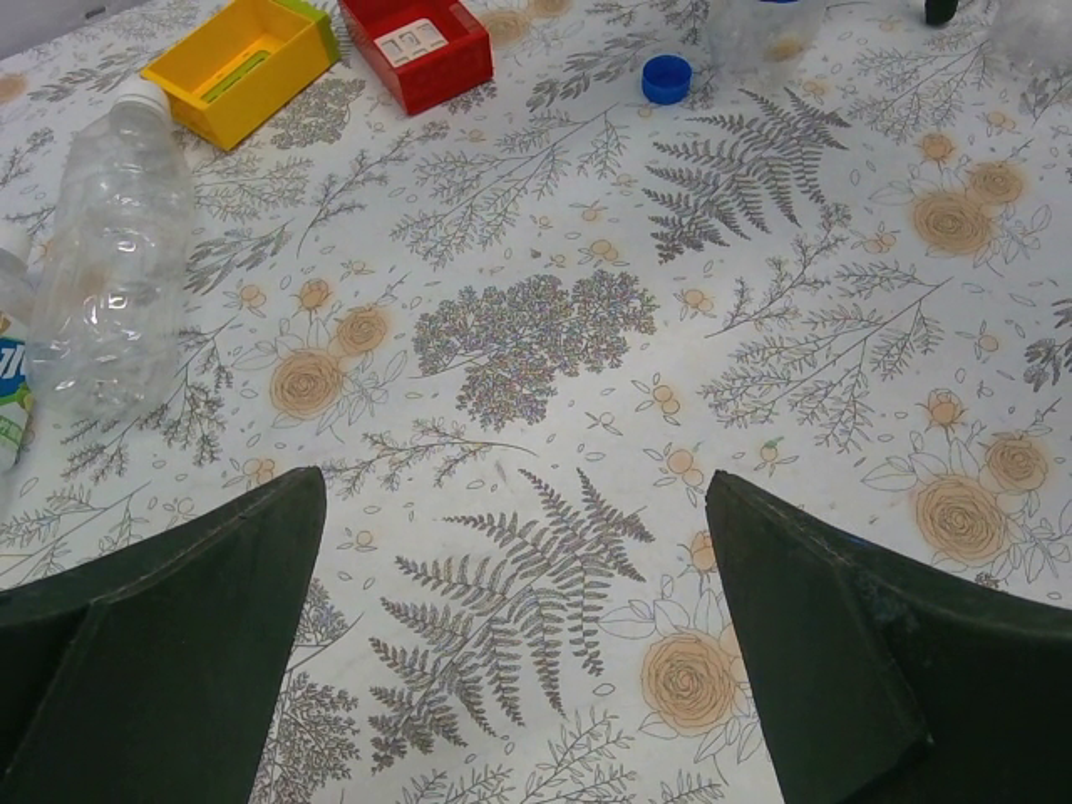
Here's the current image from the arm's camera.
- The bottle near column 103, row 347 or the blue cap near column 667, row 74, which is larger in reality?
- the bottle
- Image question: is the bottle up or down from the blue cap near column 667, row 74?
- down
- To reach the red box near column 456, row 67, which way would the bottle need to slide across the image, right or left?
- right
- The red box near column 456, row 67 stays where it is. Does the bottle need to move up or down in the image to get there?
- up
- On the image's horizontal axis, does the blue cap near column 667, row 74 fall left or right of the red box near column 456, row 67?
- right
